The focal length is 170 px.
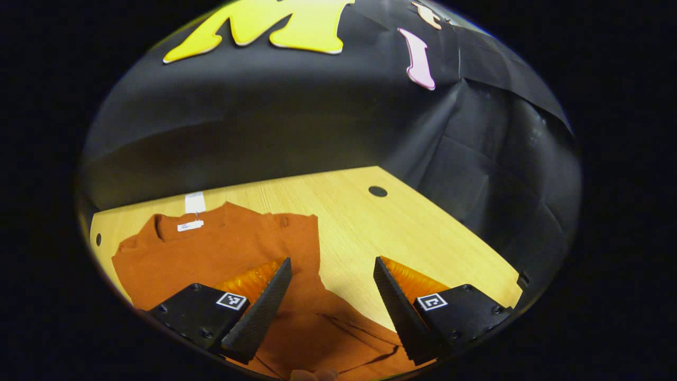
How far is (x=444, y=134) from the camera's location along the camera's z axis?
2.067 feet

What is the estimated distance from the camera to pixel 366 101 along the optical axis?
1.235ft

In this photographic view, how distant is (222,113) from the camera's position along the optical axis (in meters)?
0.23

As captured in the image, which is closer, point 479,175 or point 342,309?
point 342,309

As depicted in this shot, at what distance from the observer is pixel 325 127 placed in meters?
0.39

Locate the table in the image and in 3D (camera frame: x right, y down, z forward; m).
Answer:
(423, 233), at (0.198, 0.103, 0.343)

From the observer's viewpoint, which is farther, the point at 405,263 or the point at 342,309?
the point at 405,263

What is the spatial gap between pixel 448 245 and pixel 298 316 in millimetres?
346

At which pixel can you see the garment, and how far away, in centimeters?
(222, 254), 20.7 centimeters

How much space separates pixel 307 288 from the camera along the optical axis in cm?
20.2

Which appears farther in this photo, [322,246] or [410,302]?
[322,246]

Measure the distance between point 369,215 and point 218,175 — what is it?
0.37 metres

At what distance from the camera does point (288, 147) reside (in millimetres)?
382

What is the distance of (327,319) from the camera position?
0.535ft

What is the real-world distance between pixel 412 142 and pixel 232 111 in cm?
61.5

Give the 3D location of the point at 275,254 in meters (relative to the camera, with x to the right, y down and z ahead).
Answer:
(-0.095, 0.106, 0.232)

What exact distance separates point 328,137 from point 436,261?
415 mm

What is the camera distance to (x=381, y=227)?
34.2 cm

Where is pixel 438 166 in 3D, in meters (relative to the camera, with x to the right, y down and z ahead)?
(0.486, -0.148, 0.697)
